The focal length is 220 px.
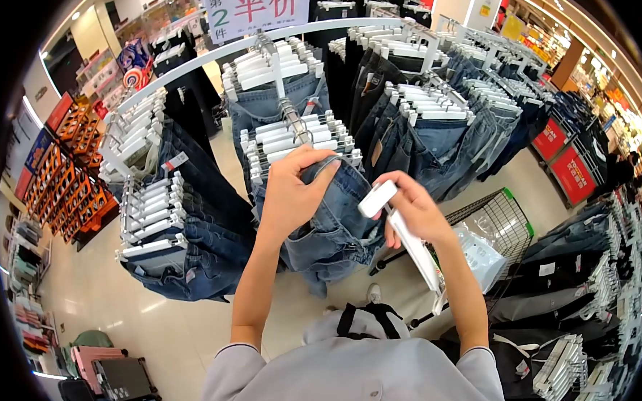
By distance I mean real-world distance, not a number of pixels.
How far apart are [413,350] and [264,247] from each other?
1.053 ft

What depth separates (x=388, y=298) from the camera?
1.393m

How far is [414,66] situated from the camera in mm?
711

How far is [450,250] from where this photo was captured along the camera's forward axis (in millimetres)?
307

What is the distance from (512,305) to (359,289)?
1.107 m

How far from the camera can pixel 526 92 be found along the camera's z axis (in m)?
0.859

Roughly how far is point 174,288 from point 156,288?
83 millimetres

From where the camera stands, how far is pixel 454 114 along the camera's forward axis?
682 mm

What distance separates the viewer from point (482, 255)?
1.000 metres

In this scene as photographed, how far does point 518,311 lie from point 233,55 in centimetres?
192.4

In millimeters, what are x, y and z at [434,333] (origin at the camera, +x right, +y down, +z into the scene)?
(757, 893, 1148)

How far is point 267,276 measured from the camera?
12.00 inches

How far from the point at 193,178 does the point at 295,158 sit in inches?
23.29

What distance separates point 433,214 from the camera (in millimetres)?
303

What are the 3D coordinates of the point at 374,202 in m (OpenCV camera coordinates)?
(0.074, 0.002, 0.301)

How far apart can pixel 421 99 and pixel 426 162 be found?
261mm

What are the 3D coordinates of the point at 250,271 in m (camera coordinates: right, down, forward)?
(-0.104, 0.102, 0.301)

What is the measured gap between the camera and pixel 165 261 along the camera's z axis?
575 millimetres
